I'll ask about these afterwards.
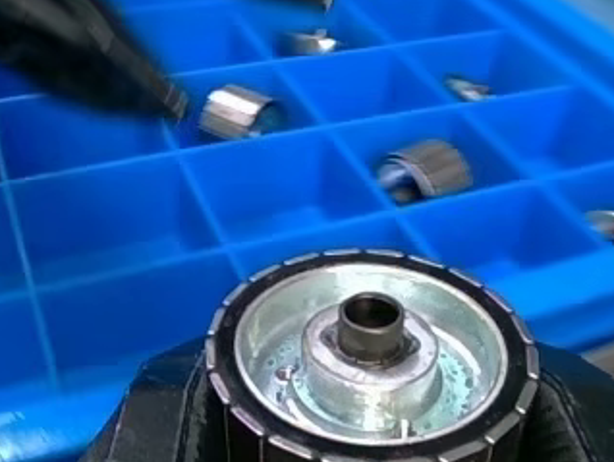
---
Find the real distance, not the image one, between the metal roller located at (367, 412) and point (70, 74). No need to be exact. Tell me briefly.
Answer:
About 4 inches apart.
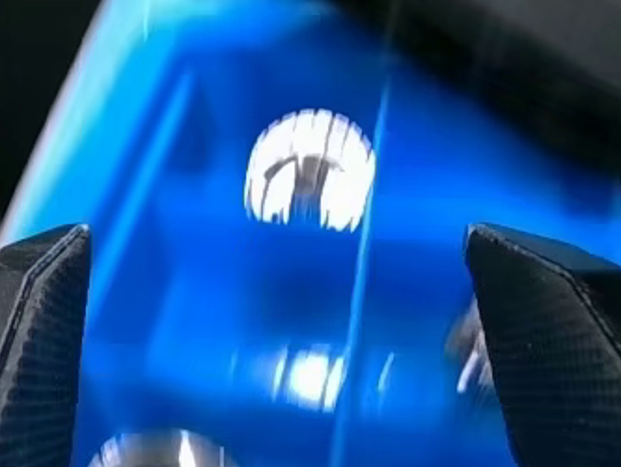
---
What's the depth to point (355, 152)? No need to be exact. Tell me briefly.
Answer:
Looks like 8 inches.
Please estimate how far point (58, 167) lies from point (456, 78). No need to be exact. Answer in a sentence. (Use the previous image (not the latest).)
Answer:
It comes to 7 inches.
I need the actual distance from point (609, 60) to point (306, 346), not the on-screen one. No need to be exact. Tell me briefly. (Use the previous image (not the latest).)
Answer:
10 inches or so.
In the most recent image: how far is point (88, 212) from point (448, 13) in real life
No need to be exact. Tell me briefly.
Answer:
4 inches
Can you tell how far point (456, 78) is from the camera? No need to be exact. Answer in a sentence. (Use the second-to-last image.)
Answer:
The camera is 13 inches from point (456, 78).
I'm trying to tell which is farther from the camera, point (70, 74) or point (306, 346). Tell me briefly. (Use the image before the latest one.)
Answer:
point (70, 74)
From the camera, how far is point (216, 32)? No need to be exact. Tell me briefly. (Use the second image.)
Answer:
Close to 8 inches.
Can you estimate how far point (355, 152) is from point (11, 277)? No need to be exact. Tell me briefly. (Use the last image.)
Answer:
Roughly 5 inches.
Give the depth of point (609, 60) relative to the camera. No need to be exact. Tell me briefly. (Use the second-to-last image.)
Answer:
About 12 inches.
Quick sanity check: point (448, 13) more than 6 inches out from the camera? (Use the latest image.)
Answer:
no
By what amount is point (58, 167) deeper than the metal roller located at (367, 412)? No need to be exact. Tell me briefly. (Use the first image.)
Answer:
About 8 inches.
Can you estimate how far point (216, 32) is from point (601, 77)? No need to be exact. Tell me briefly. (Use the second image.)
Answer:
About 6 inches, straight-line.
